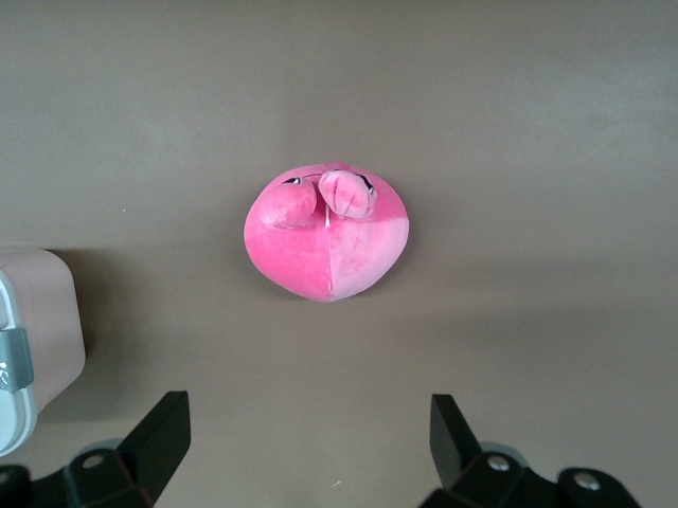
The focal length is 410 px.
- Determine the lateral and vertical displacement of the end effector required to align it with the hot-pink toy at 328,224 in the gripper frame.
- 0.001 m right and 0.062 m up, roughly.
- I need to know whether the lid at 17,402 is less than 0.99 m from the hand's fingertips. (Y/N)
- Y
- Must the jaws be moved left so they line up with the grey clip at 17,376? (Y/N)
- Y
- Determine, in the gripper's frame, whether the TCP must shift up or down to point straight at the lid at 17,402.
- The gripper should go down.
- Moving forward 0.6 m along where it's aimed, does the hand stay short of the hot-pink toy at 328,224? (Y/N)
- N
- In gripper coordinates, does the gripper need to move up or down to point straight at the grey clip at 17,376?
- Shift down.
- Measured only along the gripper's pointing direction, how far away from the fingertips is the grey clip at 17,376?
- About 0.247 m.
